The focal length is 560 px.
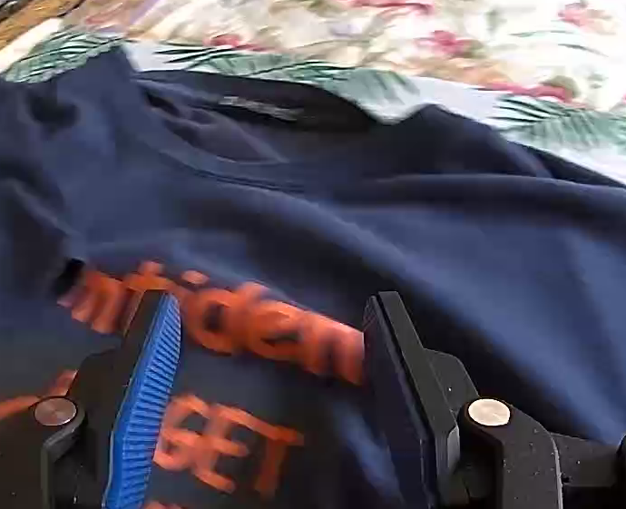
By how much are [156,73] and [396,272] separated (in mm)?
196

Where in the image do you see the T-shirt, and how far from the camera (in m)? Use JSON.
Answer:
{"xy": [503, 254], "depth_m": 0.200}

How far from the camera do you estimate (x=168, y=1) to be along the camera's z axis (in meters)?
0.975

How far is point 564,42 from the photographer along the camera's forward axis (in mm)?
854

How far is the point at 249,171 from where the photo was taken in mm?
248

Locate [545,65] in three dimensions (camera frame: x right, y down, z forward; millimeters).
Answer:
(376, -285, 800)

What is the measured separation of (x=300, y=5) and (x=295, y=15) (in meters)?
0.041

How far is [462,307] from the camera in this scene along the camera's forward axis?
6.90 inches

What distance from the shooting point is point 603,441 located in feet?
0.458

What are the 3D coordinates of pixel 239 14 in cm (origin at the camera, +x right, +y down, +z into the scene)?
(-13.1, -43.0, 93.5)

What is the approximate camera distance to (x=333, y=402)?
0.162 meters

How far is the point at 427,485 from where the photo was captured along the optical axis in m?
0.072

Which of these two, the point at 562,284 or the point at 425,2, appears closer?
the point at 562,284

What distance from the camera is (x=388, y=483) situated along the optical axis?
0.466 ft

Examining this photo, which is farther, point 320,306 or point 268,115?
point 268,115

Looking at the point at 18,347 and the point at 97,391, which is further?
the point at 18,347

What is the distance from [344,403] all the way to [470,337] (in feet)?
0.144
